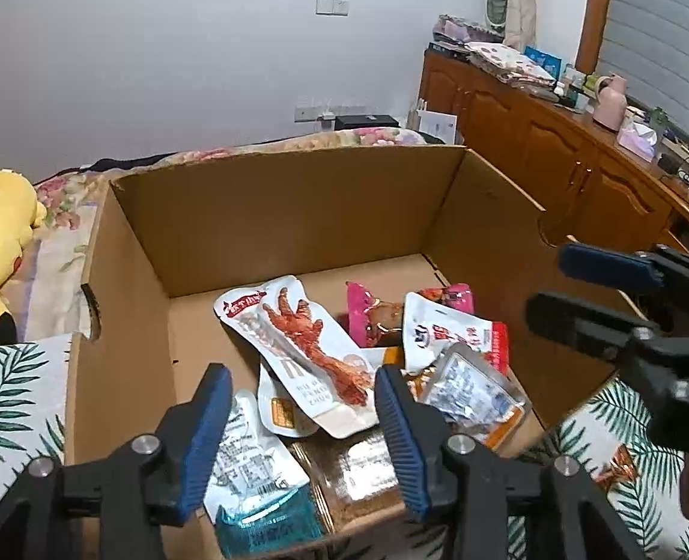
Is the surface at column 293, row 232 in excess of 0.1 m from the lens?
Yes

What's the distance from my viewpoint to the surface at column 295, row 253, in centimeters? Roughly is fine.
32 cm

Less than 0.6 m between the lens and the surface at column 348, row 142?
No

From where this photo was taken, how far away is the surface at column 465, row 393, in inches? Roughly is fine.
9 in

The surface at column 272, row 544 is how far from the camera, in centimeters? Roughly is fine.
16 cm

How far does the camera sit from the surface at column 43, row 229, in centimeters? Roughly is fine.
68 cm

